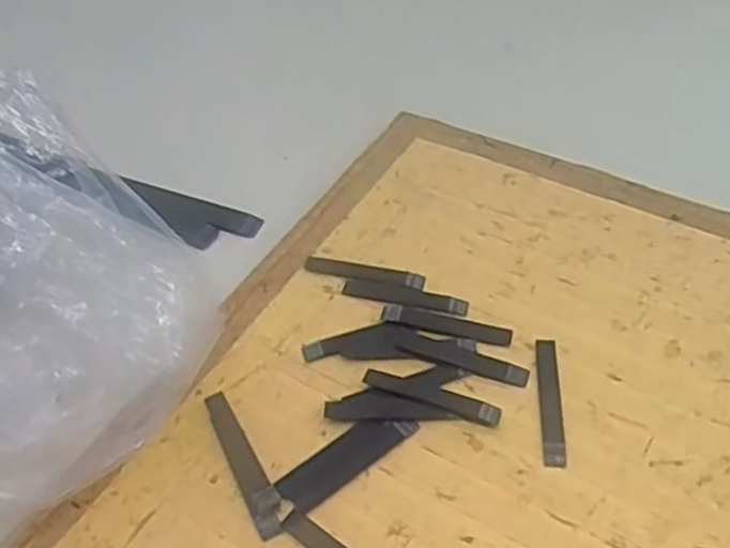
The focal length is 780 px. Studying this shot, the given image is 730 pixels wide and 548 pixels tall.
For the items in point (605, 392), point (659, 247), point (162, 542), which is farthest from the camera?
point (659, 247)

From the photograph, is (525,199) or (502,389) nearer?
(502,389)

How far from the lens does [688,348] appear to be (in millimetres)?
351

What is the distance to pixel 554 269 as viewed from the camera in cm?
38.7

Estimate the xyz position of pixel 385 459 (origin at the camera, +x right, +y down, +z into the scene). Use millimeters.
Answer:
(9, 76, 320)

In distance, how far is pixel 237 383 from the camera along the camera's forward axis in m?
0.350

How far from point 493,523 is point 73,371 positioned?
18.1 cm

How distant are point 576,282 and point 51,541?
0.258 m

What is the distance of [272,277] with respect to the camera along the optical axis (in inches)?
15.50

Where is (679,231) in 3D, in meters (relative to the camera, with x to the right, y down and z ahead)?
(0.161, -0.022, 0.402)

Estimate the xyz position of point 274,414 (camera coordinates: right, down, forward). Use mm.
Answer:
(-39, 61, 338)

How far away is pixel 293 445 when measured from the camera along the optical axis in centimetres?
32.6

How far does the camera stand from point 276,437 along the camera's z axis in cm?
33.0

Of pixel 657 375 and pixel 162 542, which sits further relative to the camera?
pixel 657 375

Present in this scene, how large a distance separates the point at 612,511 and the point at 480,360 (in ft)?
0.275

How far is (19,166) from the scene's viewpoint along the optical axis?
35.6 centimetres

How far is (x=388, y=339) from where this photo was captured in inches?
14.17

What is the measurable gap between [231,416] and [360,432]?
2.22 inches

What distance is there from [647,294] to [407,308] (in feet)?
0.377

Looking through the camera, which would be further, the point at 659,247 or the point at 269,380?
the point at 659,247

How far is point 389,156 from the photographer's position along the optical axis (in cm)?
45.6

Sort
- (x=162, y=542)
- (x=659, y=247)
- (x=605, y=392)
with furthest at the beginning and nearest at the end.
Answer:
1. (x=659, y=247)
2. (x=605, y=392)
3. (x=162, y=542)

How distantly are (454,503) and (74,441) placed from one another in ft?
0.509
